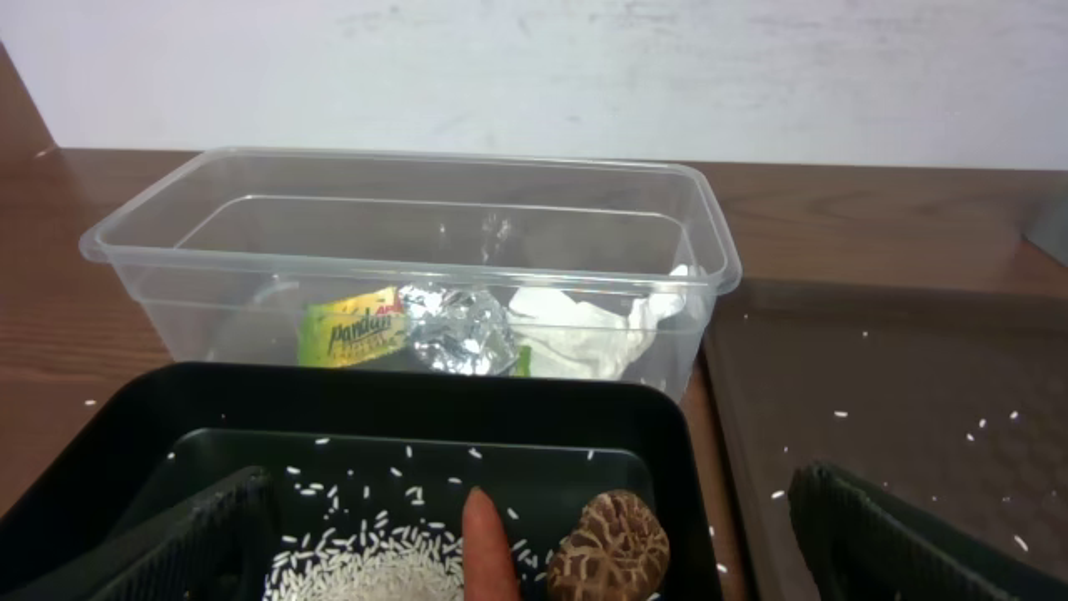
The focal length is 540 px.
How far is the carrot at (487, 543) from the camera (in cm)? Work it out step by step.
Physical size ≈ 1.8 cm
Opposite edges: (465, 545), (508, 543)
Size in pixels = √((508 - 465)² + (545 - 543)²) = 43 px
Depth = focal length · physical size / size in pixels = 540 · 1.8 / 43 = 22.6 cm
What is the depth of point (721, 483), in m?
0.27
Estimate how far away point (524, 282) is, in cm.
24.1
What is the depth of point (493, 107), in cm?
56.9
